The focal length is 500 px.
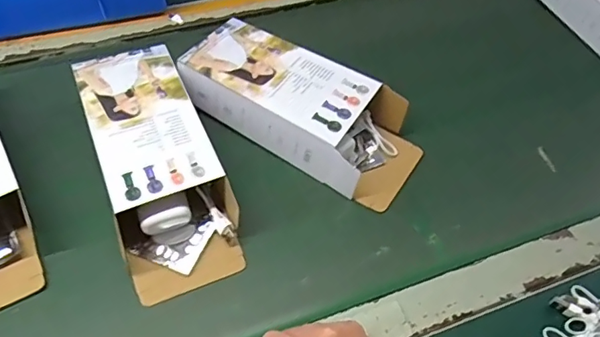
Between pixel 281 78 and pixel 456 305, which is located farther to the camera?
pixel 281 78

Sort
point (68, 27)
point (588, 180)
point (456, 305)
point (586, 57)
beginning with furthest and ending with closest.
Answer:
point (588, 180), point (586, 57), point (68, 27), point (456, 305)

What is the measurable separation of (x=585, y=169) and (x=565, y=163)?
1.19 inches

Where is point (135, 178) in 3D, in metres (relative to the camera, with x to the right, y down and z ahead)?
(-0.142, 0.009, 0.432)

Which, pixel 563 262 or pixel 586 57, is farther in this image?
pixel 586 57

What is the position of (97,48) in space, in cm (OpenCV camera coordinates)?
(-24.3, -14.4, 60.0)

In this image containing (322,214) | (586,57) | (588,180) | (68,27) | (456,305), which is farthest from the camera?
(588,180)

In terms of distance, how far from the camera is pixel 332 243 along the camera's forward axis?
0.449 m

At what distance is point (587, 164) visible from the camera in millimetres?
790

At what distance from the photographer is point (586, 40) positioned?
63.8 cm

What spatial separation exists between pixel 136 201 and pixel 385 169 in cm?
24.3

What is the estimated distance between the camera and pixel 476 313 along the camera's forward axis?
42.4 cm

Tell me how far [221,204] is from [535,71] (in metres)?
0.544

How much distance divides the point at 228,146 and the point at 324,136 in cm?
10.7

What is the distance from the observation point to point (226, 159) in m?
0.505

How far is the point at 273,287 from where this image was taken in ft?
1.403

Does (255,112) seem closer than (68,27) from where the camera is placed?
Yes

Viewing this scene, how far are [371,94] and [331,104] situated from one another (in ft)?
0.150

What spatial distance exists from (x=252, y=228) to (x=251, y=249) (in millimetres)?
22

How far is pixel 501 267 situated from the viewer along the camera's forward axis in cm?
44.4

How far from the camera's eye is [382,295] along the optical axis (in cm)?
42.9

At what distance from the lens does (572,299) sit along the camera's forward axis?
417mm

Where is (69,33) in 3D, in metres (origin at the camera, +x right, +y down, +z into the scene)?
(-0.280, -0.163, 0.605)
